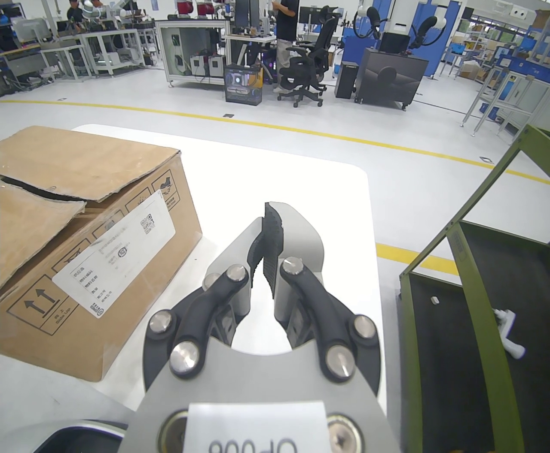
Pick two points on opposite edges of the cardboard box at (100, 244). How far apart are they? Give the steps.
Physical size ≈ 29.5 cm
Edges: (100, 136), (100, 379)
Apparent size = 379 − 136 = 243 px
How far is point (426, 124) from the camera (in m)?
2.490
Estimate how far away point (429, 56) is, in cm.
386.1
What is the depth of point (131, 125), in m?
2.192
